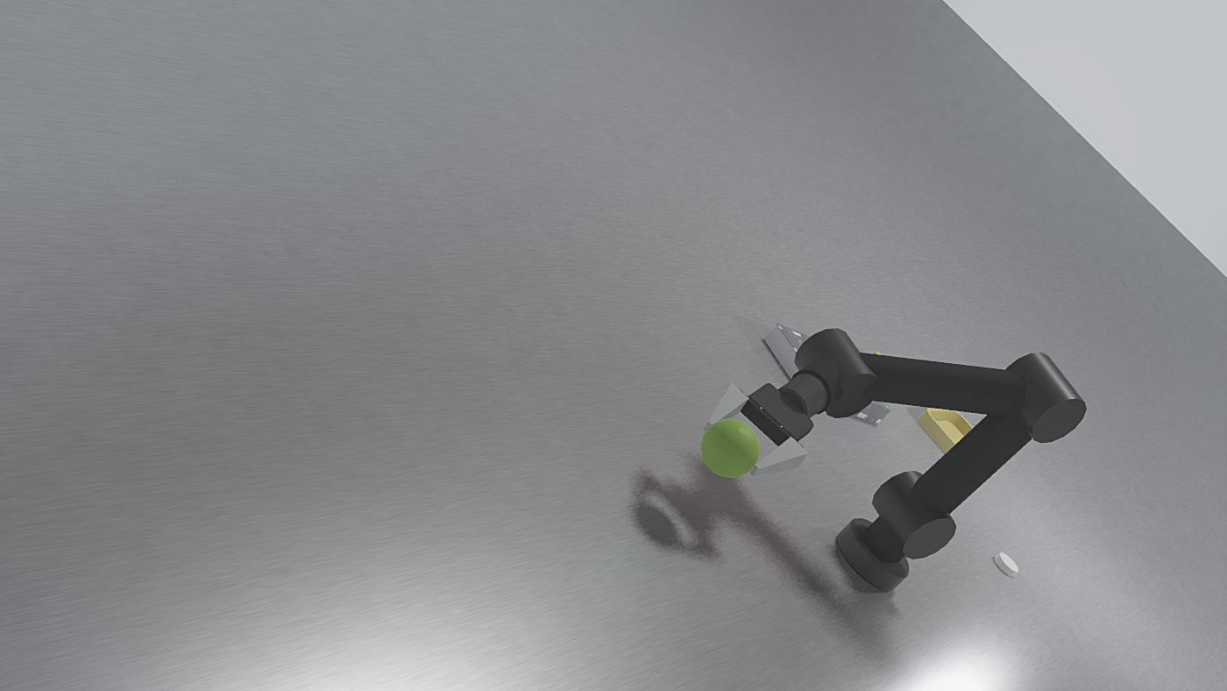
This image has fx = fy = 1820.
How far from the camera would you say the cap at (1006, 564) is? Answer: about 9.1 ft
Camera distance of the surface at (787, 386)? Answer: about 7.3 ft
how far apart the cap at (1006, 564) and the surface at (174, 140) Answer: about 4.7 ft
What's the camera's distance to the surface at (880, 369)? Answer: about 7.6 ft
Depth-wise, the surface at (549, 153) or the surface at (1021, 352): which comes first? Answer: the surface at (549, 153)
Not the pixel distance, the real one: how far is the surface at (578, 204) from the surface at (787, 386)? Answer: about 2.0 ft
So how far away from us is the surface at (578, 204) in this picture? Answer: about 8.9 ft
I need to know: is the surface at (174, 140) over 12 ft from the camera? Answer yes or no. Answer: no
